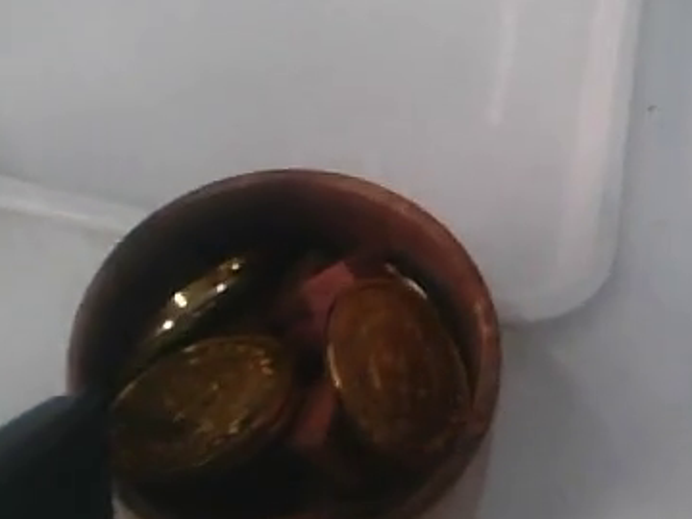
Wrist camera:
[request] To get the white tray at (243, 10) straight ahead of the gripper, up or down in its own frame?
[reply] Up
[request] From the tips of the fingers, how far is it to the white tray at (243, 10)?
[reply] Approximately 201 mm
